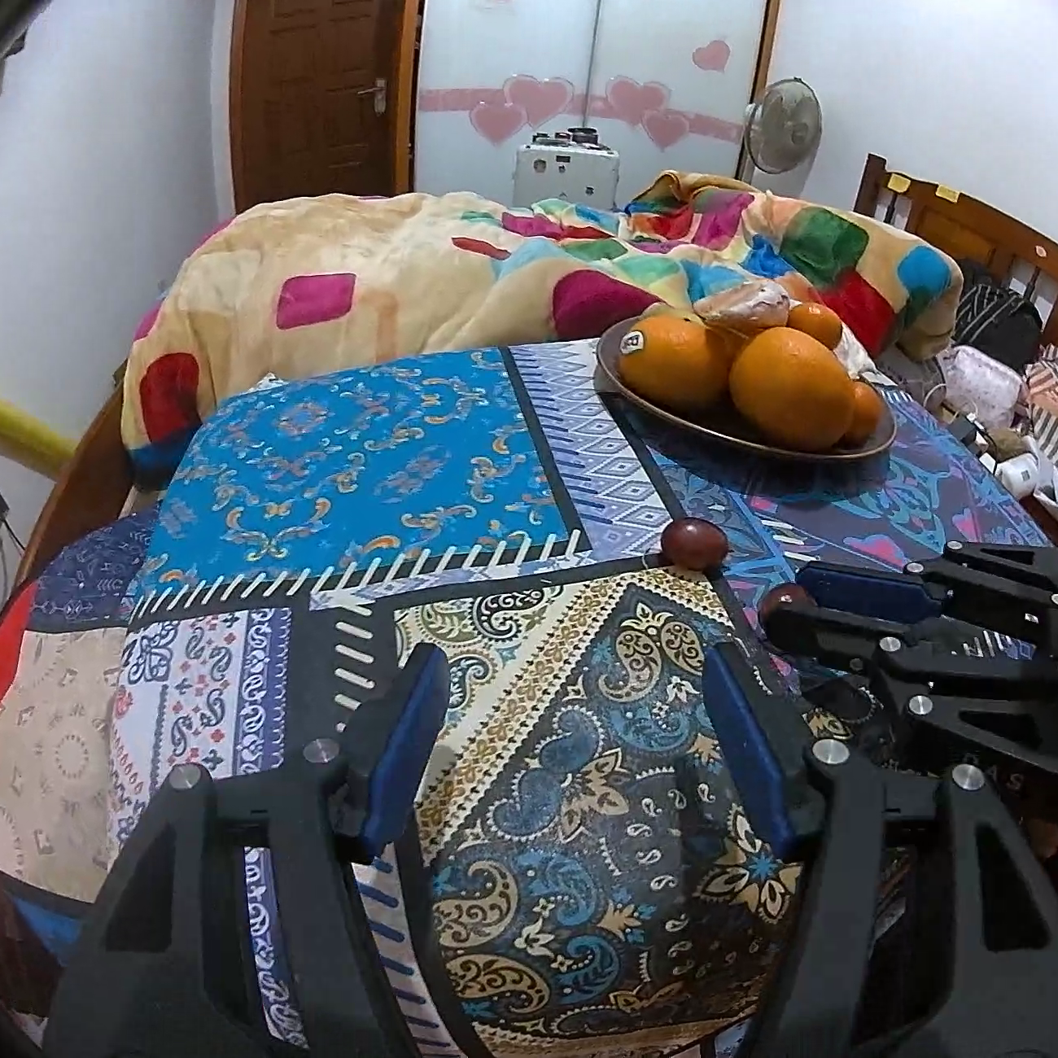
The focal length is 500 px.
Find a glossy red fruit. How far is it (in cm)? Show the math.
Location: (696, 545)
Opposite edges: (695, 518), (695, 570)
Apparent size = 570 - 518 = 52 px
Physical size: about 2.0 cm
Depth = focal length * physical size / apparent size = 500 * 2.0 / 52 = 19.2 cm
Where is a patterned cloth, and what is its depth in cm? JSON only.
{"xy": [583, 890], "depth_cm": 10.4}
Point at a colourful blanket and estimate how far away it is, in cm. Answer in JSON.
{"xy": [302, 288], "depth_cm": 45.9}
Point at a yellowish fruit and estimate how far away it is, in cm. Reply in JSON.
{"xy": [790, 387], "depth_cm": 20.6}
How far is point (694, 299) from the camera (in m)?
0.582
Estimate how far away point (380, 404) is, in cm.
26.8
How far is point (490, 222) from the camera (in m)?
0.755
